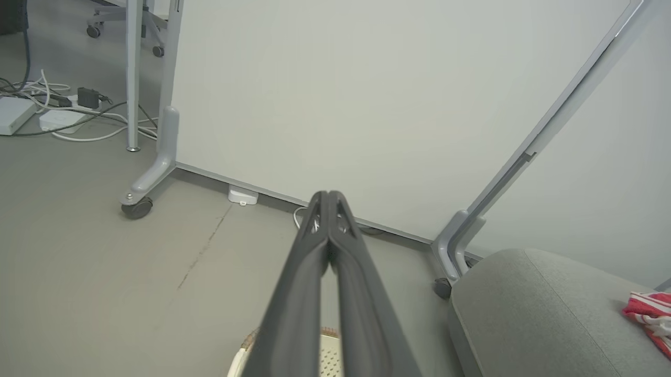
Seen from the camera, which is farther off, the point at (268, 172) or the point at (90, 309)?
The point at (268, 172)
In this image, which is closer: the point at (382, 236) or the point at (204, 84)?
The point at (204, 84)
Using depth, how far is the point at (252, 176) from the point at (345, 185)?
30.1 centimeters
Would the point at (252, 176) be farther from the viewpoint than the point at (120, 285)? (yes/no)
Yes
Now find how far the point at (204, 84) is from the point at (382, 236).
79.0 centimeters
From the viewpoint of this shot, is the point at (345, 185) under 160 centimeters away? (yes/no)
Yes
